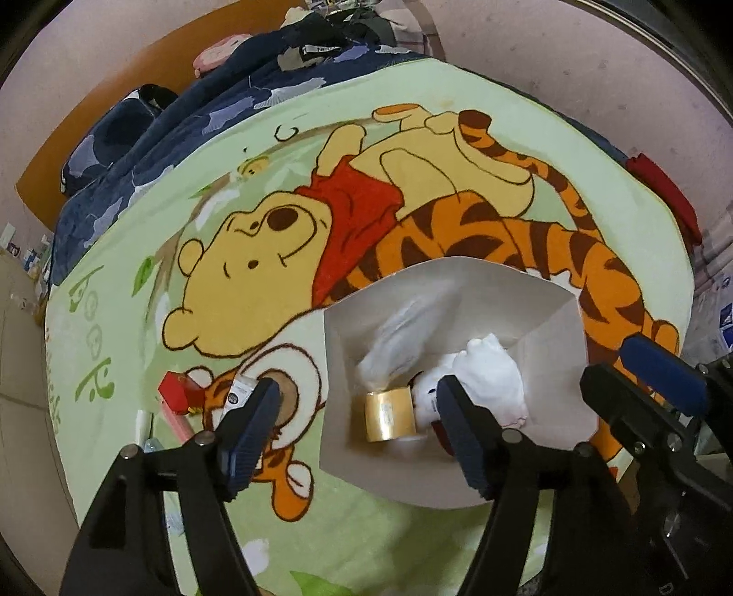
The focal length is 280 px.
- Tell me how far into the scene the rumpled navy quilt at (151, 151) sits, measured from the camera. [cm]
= 72.5
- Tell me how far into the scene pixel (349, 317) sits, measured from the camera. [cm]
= 20.0
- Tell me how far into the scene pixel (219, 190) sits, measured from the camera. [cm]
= 50.8
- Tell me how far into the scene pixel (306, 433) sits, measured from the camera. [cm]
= 32.0
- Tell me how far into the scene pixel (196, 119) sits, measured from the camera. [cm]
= 73.0
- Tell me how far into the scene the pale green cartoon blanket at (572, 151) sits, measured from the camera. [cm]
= 44.2
